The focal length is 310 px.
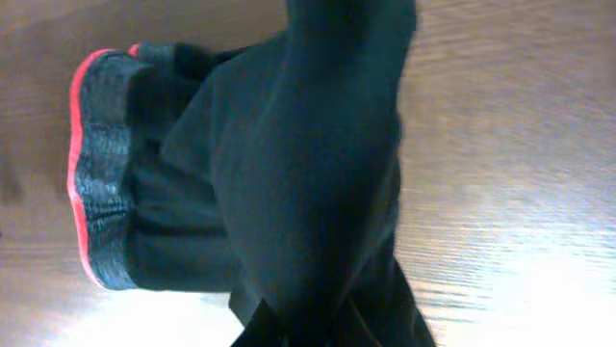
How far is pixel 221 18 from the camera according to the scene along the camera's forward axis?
0.252m

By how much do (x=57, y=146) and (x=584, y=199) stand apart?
47.0 cm

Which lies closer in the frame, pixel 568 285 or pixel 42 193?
pixel 568 285

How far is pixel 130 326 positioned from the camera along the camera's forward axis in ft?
1.104

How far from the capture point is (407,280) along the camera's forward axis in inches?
8.85

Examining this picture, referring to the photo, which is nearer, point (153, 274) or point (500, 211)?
point (500, 211)

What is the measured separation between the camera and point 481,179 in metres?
0.200

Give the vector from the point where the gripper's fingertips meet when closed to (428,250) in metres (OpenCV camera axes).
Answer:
(0.086, 0.019, 0.123)

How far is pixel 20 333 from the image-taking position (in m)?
0.414

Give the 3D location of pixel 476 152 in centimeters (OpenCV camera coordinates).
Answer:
(11.0, -1.3, 19.9)

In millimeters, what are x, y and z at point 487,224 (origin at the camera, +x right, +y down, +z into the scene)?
(119, 34, 202)

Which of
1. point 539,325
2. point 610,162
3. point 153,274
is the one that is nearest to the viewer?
point 610,162

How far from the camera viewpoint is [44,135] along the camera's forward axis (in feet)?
1.139

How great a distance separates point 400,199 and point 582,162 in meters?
0.105

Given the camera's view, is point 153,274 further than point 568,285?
Yes

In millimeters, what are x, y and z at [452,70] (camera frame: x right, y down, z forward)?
(94, -65, 198)

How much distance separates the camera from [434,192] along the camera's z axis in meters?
0.211

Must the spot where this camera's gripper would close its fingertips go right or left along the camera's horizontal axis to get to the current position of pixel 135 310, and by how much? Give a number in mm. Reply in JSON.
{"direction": "left", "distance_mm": 181}

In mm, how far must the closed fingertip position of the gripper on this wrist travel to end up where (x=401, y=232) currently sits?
145

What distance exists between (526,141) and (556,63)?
0.046m

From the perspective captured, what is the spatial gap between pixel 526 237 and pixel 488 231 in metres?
0.021

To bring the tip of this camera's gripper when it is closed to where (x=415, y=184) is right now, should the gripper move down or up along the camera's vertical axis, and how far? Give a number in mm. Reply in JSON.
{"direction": "up", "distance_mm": 26}

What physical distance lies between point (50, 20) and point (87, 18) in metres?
0.054

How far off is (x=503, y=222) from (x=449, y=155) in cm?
5.4

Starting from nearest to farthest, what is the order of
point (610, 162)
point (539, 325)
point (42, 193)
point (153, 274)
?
point (610, 162) < point (539, 325) < point (153, 274) < point (42, 193)

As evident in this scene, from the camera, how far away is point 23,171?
0.368 metres

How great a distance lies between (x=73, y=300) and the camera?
36.6 centimetres
